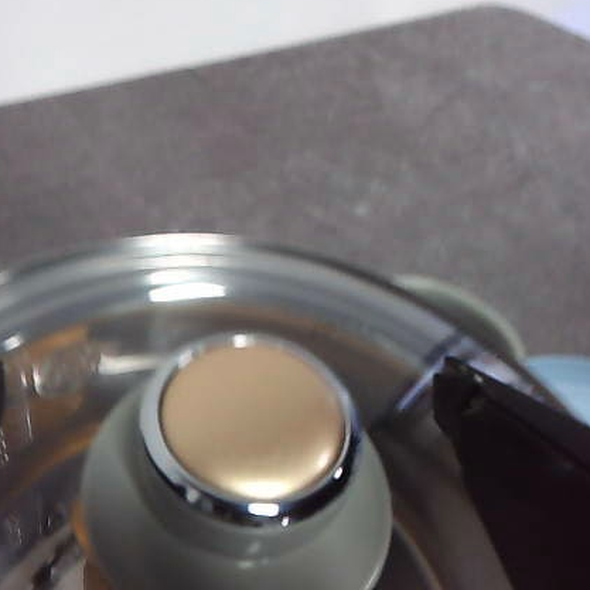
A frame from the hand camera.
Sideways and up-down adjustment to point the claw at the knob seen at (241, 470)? That's 0.1 inches right and 0.6 inches down.
